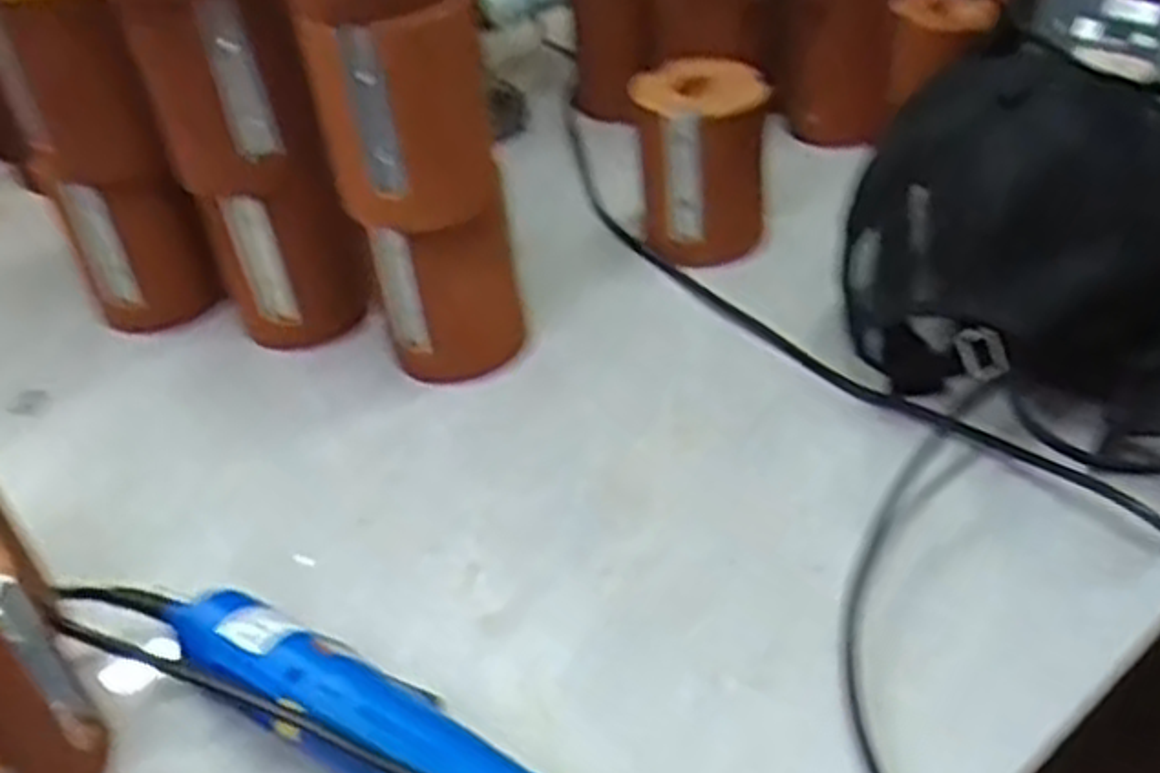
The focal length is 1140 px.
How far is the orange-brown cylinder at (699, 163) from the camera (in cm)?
68.6
